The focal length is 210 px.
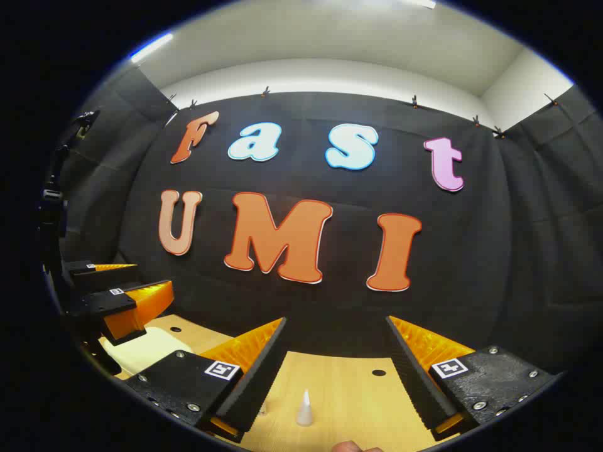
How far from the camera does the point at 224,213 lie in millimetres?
685

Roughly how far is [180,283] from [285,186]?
613 mm

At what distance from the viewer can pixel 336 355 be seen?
0.60 metres

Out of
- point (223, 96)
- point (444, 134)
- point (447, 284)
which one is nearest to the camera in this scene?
point (447, 284)

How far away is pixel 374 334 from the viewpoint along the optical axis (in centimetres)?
57.5

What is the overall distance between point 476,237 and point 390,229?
1.164 feet

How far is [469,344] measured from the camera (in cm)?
45.9

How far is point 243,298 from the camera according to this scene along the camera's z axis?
649 millimetres

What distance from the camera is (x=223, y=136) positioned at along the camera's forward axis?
0.79m

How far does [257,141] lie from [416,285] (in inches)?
33.60

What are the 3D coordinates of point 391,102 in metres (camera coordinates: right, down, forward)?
(0.379, -0.658, 0.689)

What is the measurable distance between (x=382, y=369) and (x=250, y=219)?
30.44 inches

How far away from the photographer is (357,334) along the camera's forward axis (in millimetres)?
586

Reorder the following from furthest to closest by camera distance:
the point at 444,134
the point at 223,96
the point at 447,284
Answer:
the point at 223,96, the point at 444,134, the point at 447,284

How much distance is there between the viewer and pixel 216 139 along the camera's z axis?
31.07 inches

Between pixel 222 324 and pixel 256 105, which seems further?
pixel 256 105

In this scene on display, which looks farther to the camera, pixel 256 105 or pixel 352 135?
pixel 256 105

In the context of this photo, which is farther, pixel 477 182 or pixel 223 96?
pixel 223 96

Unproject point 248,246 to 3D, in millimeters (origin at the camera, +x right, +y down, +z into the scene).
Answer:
(-178, 75, 652)

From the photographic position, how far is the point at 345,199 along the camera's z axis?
0.63 metres

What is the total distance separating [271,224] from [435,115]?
906 mm

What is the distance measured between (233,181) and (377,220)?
534mm

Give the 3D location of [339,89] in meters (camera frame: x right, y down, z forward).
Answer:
(0.149, -0.773, 0.768)
